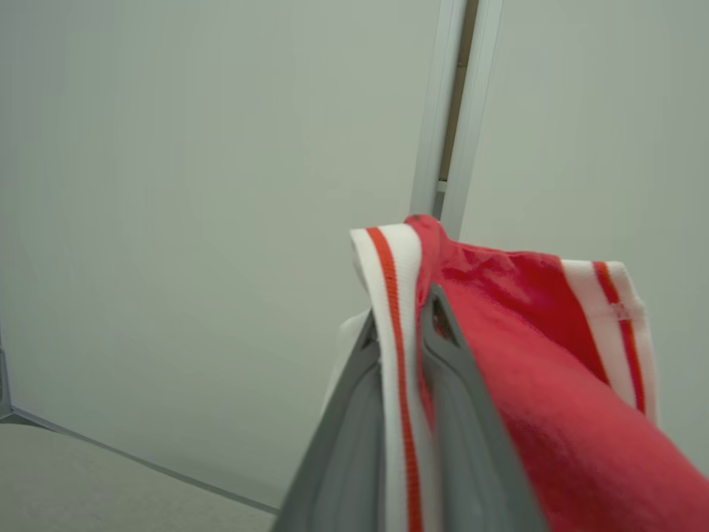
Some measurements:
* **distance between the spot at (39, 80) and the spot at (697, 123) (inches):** 33.1
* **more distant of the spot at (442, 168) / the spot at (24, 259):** spot at (24, 259)
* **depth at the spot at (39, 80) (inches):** 21.5
